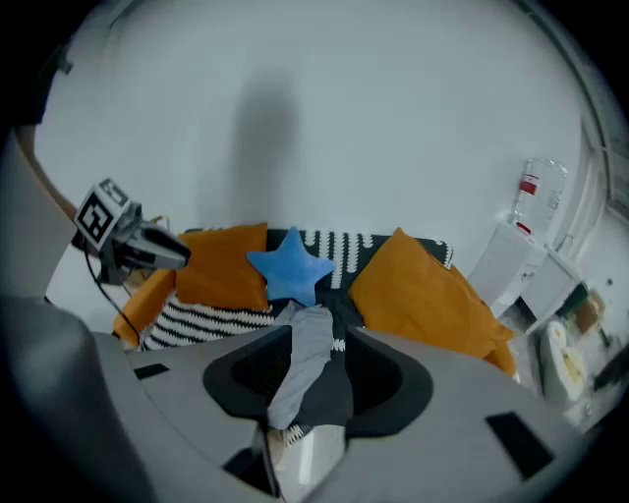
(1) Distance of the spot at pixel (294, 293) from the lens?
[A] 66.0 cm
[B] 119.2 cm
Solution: [A]
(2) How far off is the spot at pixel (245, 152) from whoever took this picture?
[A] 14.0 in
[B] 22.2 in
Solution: [B]
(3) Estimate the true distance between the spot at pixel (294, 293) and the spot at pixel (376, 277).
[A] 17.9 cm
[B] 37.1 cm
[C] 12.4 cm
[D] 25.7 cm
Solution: [B]
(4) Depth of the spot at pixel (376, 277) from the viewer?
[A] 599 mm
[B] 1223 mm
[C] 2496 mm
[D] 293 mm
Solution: [A]
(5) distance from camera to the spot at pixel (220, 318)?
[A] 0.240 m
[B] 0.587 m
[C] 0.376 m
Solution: [B]
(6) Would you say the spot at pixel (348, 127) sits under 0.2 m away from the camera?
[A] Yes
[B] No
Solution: [B]
